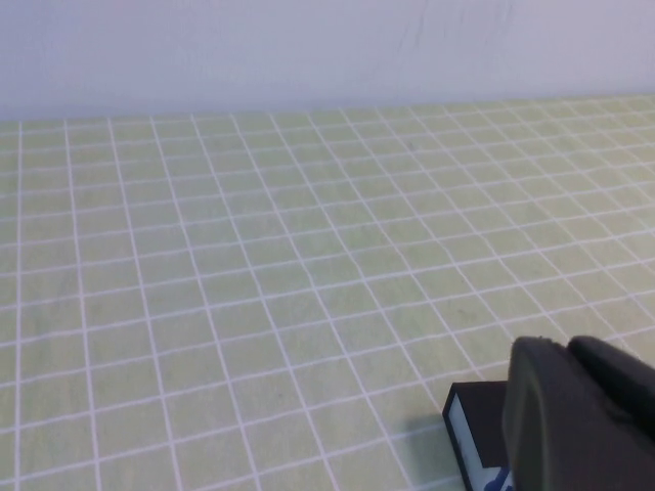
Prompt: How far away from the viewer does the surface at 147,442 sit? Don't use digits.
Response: Forty-three centimetres

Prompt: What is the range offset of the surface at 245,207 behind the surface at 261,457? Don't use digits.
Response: Twenty-two centimetres

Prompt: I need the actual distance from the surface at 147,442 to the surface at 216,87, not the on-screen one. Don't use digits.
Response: Forty-eight centimetres

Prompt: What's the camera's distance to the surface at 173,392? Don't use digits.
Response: Forty-six centimetres

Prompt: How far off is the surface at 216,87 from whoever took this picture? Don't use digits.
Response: Seventy-seven centimetres

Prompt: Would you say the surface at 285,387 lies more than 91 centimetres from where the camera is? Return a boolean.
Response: False

